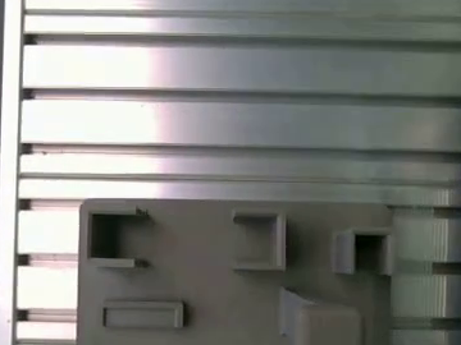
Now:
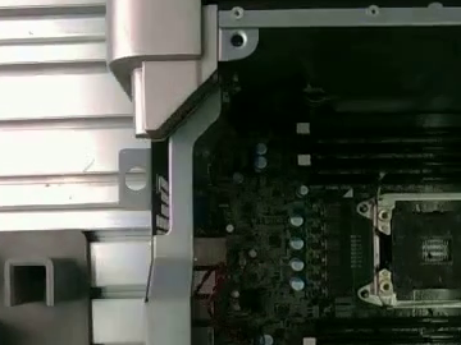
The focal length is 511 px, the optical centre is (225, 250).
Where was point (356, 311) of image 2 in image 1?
out of view
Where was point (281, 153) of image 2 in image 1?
out of view
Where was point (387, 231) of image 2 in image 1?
out of view
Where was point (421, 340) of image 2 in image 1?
out of view
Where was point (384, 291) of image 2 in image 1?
out of view
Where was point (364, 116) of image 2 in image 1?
out of view
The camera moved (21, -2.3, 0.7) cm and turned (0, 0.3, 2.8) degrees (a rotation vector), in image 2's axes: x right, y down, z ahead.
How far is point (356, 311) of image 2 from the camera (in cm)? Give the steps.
Same point in image 1: out of view, so can't triangulate
Depth by eye ≈ 33.2 cm
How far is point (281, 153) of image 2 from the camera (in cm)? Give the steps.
Same point in image 1: out of view, so can't triangulate
Depth by eye ≈ 33.2 cm
